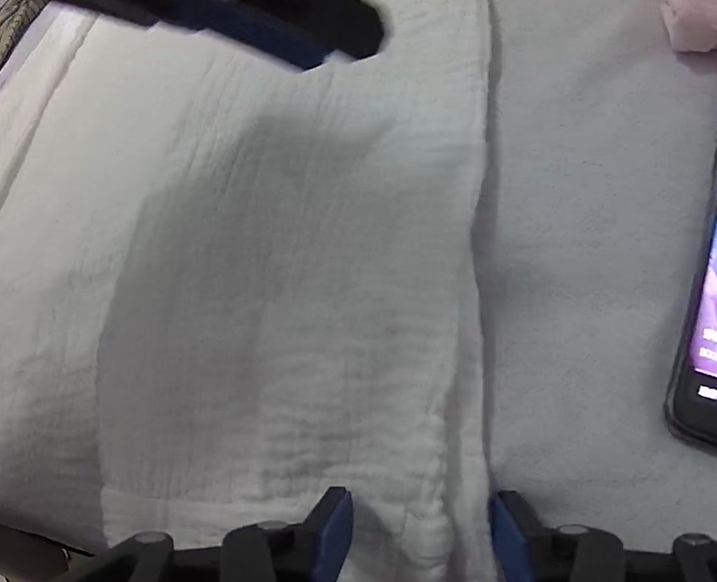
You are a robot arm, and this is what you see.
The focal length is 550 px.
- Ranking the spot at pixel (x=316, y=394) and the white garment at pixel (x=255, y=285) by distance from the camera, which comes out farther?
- the white garment at pixel (x=255, y=285)
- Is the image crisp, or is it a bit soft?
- It is a bit soft and grainy, with the dark part at the top looking blurred.
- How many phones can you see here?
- There is one phone, partly in view at the right edge.
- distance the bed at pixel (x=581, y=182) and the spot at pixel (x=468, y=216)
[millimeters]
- ~44 mm
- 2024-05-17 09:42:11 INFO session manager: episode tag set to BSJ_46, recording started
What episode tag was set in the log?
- The episode tag was set to BSJ_46.
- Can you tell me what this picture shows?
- A white crinkled cloth lies folded on a pale grey fabric surface, with part of a phone at the right and dark gripper parts at the top and bottom edges.
